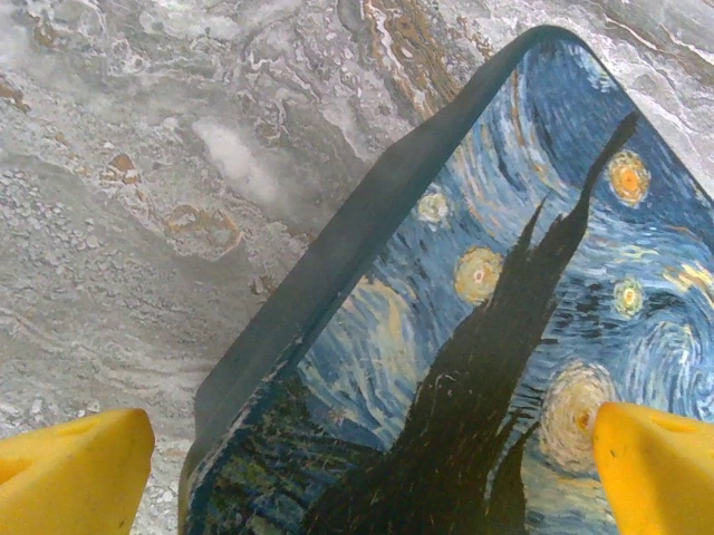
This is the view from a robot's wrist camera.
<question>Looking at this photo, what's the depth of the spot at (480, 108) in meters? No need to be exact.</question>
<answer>0.09 m</answer>
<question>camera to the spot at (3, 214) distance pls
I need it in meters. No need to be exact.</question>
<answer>0.12 m</answer>
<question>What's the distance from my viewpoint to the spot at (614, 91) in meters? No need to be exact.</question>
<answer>0.10 m</answer>
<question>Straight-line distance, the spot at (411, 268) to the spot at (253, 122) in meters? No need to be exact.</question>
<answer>0.09 m</answer>
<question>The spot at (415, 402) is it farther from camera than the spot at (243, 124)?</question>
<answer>nope</answer>
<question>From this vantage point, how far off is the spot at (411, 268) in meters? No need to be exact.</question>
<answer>0.08 m</answer>
